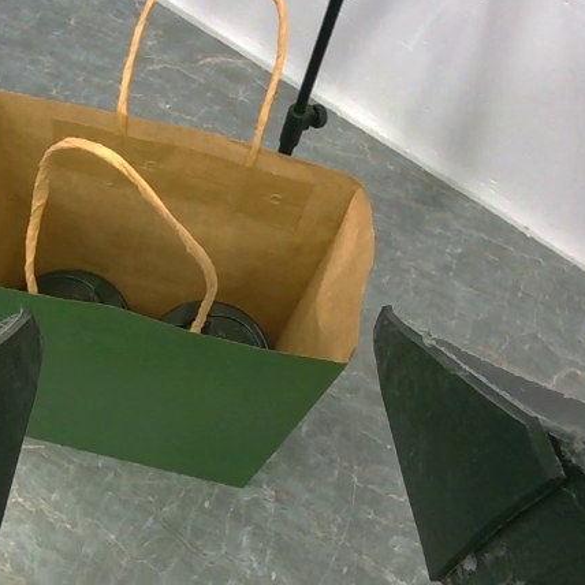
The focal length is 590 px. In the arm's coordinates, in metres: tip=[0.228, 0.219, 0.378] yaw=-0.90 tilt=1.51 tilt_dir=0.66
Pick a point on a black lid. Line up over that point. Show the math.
Black lid: at (230, 324)
Going straight down, the gripper lands at: (149, 561)
Error right in the image ≈ 0.042 m
Error up in the image ≈ 0.127 m
Image right, in the arm's axes = (cos(yaw), sin(yaw)) = (cos(-0.90), sin(-0.90)) = (0.622, -0.783)
Image up, in the arm's axes = (-sin(yaw), cos(yaw)) = (0.783, 0.622)
Move = error right × image right + error up × image up = 0.042 × (0.622, -0.783) + 0.127 × (0.783, 0.622) = (0.126, 0.046) m
New position = tip + move = (0.228, 0.219) + (0.126, 0.046) = (0.354, 0.265) m
Length of the move = √(0.126² + 0.046²) = 0.134 m
Already lined up (within 0.02 m)? 0.134 ≥ 0.02, so no
